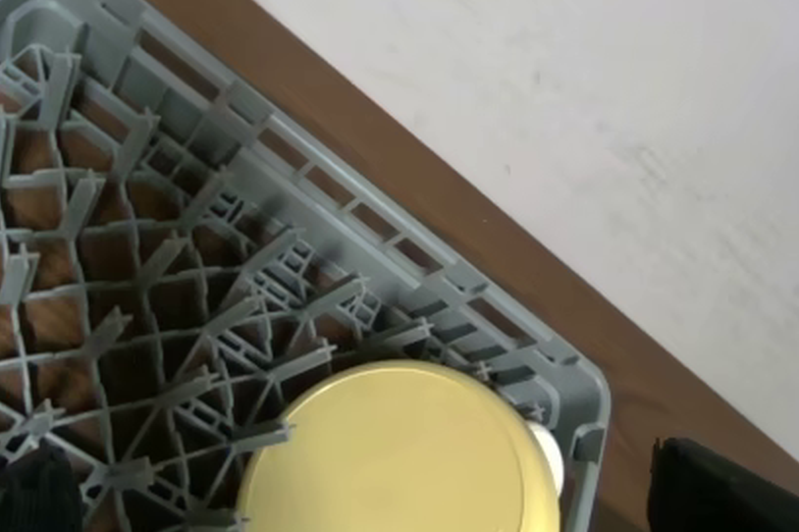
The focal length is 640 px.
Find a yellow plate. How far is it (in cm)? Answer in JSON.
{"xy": [401, 507], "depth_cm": 33.4}
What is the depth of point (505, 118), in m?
0.552
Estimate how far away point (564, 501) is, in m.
0.439
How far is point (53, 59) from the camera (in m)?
0.393
